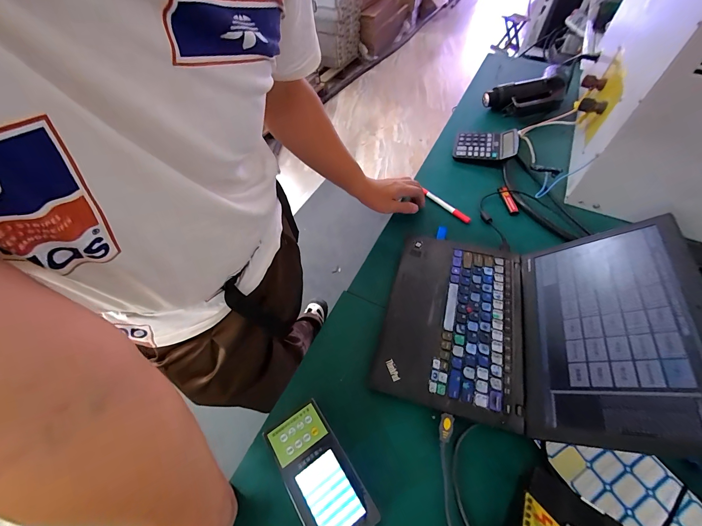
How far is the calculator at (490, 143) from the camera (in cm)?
75.5
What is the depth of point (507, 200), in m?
0.656
